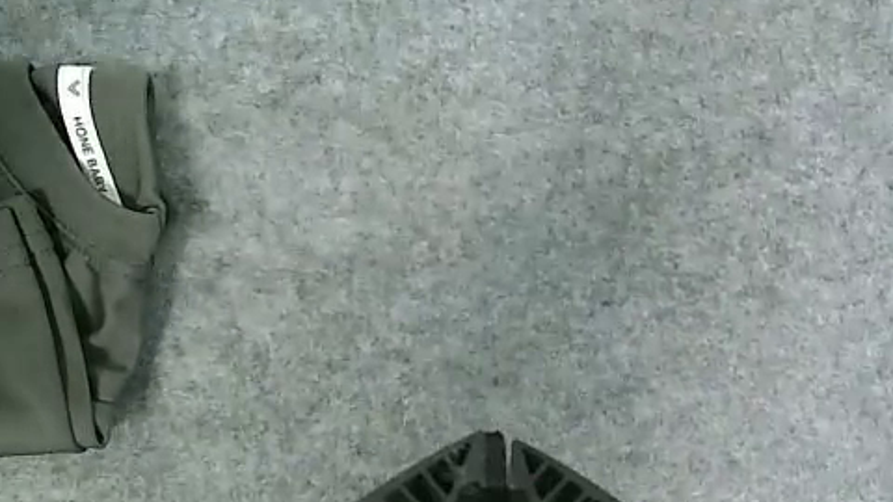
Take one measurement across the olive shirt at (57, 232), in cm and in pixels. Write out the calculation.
Actual span ≈ 13.2 cm
Opposite edges: (57, 66), (57, 452)
Span in the image = 452 − 66 = 386 px
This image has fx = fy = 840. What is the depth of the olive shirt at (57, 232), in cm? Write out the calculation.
Depth = focal length × actual span / span in the image = 840 × 13.2 / 386 = 28.7 cm
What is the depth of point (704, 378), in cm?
34.5
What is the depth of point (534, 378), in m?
0.326
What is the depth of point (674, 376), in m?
0.341
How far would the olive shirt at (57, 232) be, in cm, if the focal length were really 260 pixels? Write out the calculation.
Depth = focal length × actual span / span in the image = 260 × 13.2 / 386 = 8.9 cm
